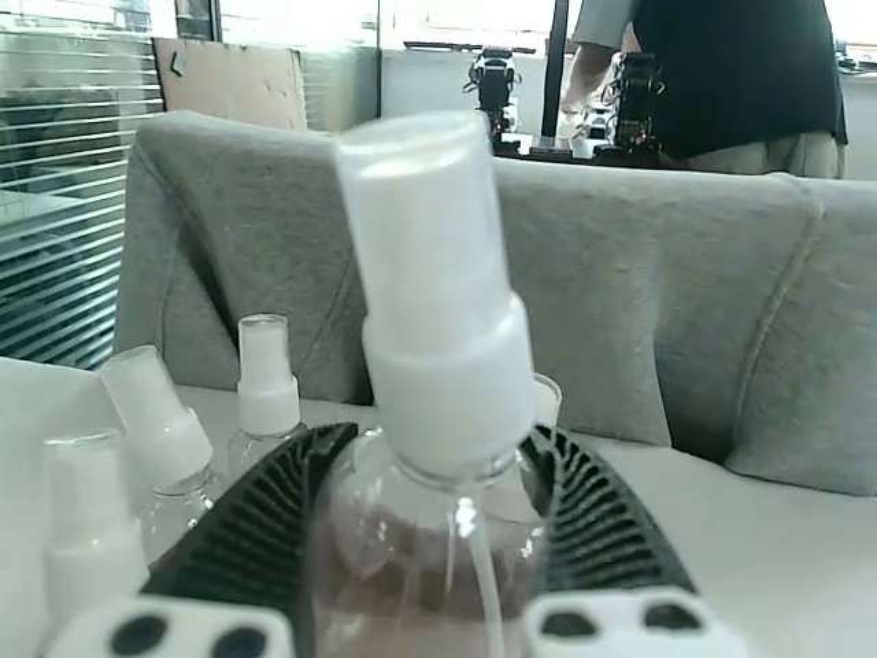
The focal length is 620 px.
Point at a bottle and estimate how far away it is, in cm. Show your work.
Pixel: (269, 410)
Edges: (237, 395), (298, 400)
Span in pixels = sqrt((298 - 237)^2 + (400 - 395)^2) = 61 px
Real span ≈ 2.3 cm
Distance = focal length * real span / span in pixels = 620 * 2.3 / 61 = 23.4 cm
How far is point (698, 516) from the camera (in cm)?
36.6
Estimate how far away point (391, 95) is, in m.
2.281
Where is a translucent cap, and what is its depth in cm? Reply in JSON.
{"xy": [169, 439], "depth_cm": 19.4}
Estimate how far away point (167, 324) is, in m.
0.426
